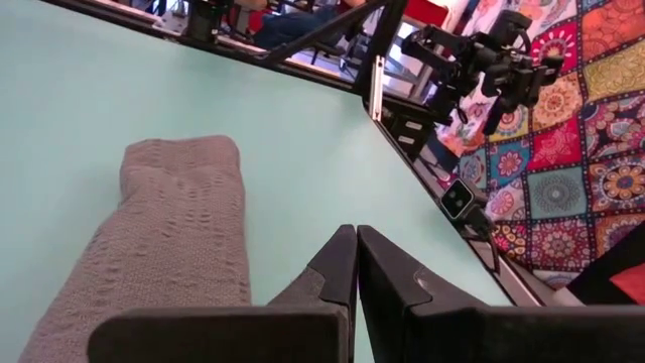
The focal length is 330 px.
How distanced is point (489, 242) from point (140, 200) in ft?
1.290

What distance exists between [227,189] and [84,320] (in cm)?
13.0

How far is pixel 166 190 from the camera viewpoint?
9.22 inches

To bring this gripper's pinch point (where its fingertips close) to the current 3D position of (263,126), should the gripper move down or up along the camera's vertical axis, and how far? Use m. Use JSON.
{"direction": "up", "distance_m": 0.105}

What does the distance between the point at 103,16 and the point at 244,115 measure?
0.383m

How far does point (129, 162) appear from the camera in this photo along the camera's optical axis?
266mm

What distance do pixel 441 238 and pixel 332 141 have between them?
8.74 inches

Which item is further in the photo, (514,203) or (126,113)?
(514,203)

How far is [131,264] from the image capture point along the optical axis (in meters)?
0.170

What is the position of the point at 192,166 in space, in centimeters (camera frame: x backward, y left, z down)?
(-27.4, 11.1, -1.6)

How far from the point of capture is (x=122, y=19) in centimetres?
61.2

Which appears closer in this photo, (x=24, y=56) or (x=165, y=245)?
(x=165, y=245)

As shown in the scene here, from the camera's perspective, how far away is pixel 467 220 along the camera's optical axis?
429 millimetres

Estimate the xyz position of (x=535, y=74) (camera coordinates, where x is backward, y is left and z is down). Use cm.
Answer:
(-60.7, -39.5, -20.9)

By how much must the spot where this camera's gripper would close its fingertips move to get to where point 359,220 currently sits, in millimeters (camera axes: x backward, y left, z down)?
(-259, -28, 20)

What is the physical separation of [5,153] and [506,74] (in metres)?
0.740

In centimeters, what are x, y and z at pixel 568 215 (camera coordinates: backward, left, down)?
(-177.6, -134.0, 16.5)

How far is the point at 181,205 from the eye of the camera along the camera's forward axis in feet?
0.731

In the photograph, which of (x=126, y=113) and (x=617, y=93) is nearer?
(x=126, y=113)

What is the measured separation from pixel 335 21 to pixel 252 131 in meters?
0.406

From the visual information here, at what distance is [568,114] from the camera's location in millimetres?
1869

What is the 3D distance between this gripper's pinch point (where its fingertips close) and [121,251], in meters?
0.137

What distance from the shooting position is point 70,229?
23.3cm

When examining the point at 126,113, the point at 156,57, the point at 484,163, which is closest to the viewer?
the point at 126,113

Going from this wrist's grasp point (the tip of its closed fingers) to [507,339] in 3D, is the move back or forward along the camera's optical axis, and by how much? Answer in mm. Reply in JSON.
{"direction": "back", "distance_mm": 73}

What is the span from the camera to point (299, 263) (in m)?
0.285

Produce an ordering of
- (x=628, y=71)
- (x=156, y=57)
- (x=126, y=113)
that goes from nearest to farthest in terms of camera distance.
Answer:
(x=126, y=113)
(x=156, y=57)
(x=628, y=71)
